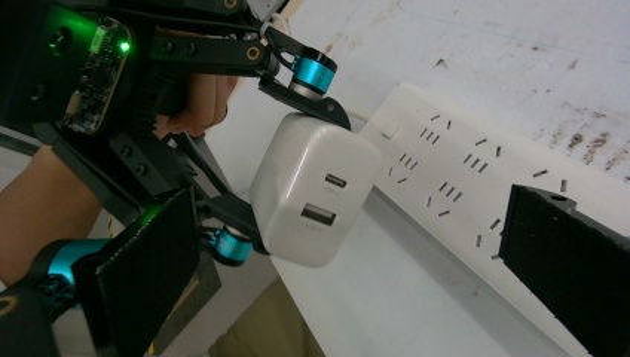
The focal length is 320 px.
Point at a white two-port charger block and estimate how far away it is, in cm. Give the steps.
Position in the image: (320, 167)
Opposite edges: (278, 257), (338, 129)
Size in the image = sqrt((338 - 278)**2 + (257 - 129)**2) = 141 px
True size ~ 4.8 cm
Distance = focal length * true size / size in the image = 320 * 4.8 / 141 = 10.9 cm
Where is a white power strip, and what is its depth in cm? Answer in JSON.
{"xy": [455, 159], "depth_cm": 22.7}
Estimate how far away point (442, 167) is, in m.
0.231
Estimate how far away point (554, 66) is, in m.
0.237
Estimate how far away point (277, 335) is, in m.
0.455
